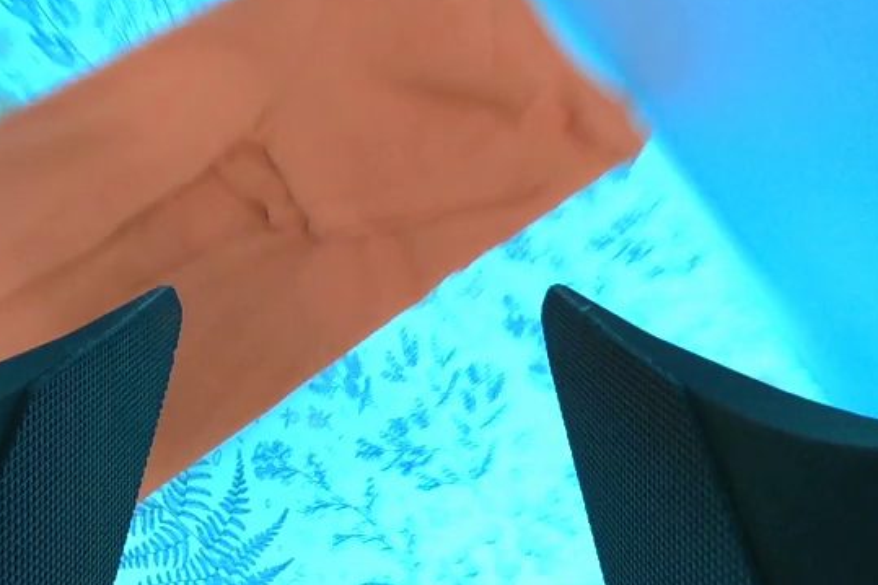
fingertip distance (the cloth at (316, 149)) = 10.0 inches
